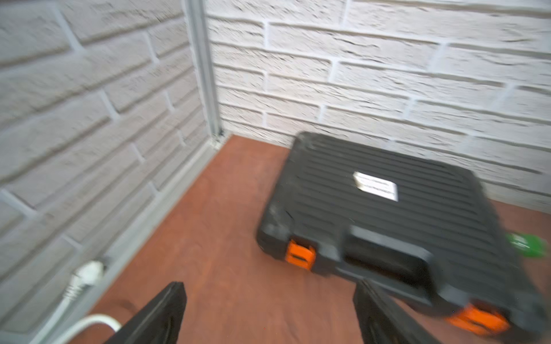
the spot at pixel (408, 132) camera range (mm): 447
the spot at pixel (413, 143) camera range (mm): 456
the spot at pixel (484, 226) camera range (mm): 299
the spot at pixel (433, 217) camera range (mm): 301
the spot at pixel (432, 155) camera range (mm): 458
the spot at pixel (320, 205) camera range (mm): 306
